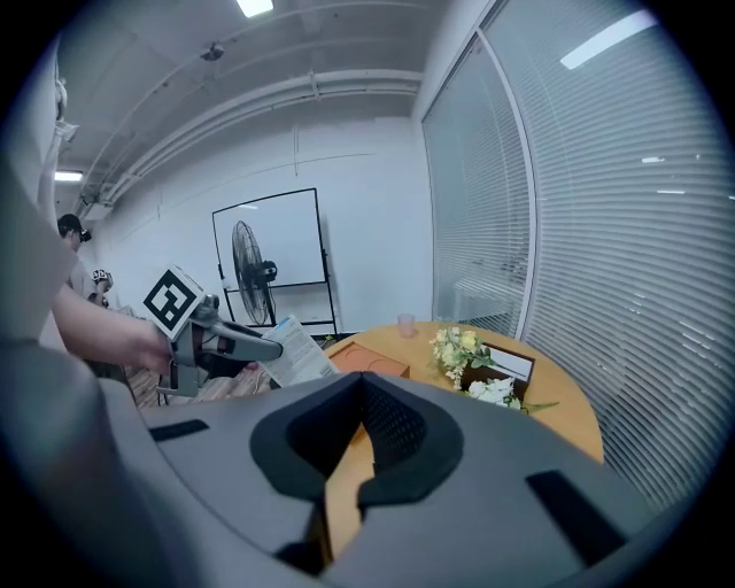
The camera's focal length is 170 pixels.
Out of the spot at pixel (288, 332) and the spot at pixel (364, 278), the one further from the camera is the spot at pixel (364, 278).
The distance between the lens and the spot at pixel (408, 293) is 6.8 feet.
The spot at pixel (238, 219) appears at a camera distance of 5.0 feet.
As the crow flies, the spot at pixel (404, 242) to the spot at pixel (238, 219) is 6.1 feet.
